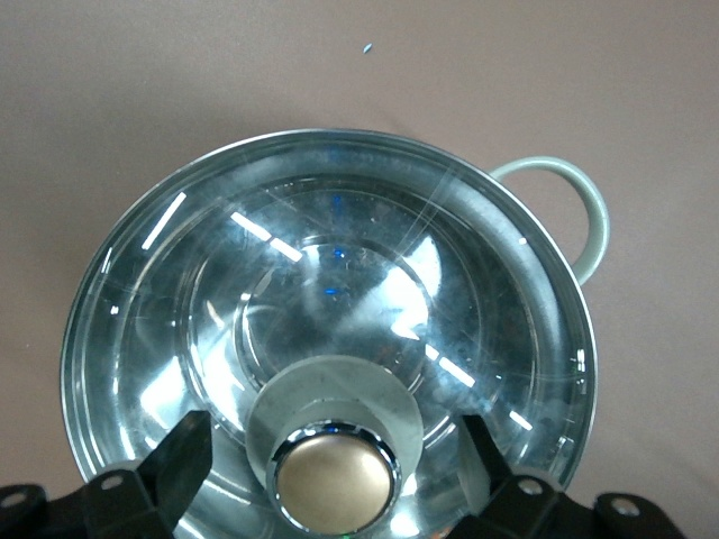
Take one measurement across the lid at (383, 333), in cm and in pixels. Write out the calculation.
Actual span ≈ 22.7 cm
Edges: (65, 336), (591, 332)
Apparent span = √((591 − 65)² + (336 − 332)²) = 526 px
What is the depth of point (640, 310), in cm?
34.2
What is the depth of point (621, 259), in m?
0.333
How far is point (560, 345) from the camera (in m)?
0.198
